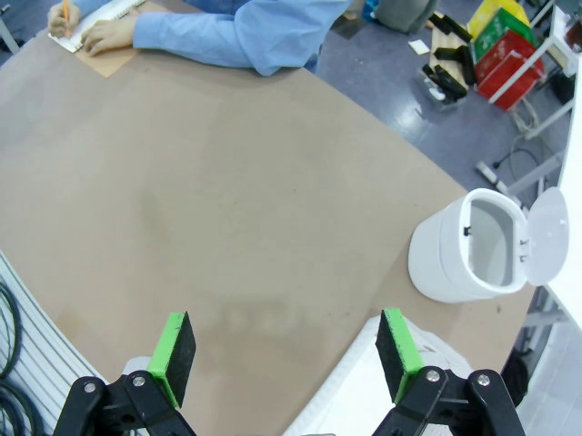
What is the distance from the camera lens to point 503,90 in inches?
67.68

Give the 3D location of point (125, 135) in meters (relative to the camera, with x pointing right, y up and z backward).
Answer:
(-0.271, 0.146, -0.478)

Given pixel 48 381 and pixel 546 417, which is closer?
pixel 48 381

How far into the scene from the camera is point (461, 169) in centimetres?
164.9

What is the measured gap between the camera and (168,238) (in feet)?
1.46

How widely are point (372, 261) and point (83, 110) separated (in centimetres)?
55.4

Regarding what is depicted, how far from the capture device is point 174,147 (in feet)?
1.59

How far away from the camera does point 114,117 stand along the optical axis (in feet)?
1.59

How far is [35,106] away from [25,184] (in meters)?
0.17

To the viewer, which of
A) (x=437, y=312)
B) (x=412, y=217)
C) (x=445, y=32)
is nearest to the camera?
(x=437, y=312)

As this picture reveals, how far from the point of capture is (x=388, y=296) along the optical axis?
1.524ft

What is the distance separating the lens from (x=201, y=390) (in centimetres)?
39.4

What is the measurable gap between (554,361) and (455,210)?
156.7cm

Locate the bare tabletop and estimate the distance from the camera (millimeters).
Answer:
(227, 209), 468 millimeters

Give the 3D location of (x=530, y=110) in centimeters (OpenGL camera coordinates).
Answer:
(177.0, 85.5, -188.8)

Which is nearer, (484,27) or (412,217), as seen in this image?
(412,217)

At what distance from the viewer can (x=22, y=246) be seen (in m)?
0.40

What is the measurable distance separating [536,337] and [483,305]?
1382 mm
